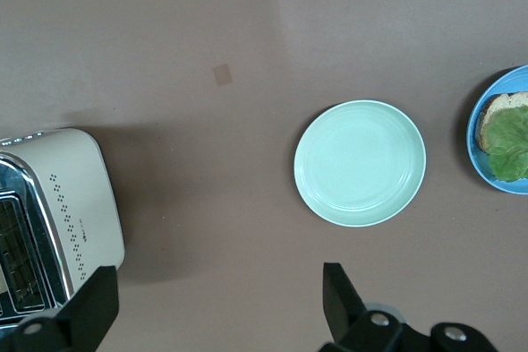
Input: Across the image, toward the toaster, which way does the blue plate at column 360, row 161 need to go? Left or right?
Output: left
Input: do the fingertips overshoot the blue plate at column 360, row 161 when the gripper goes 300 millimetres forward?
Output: No
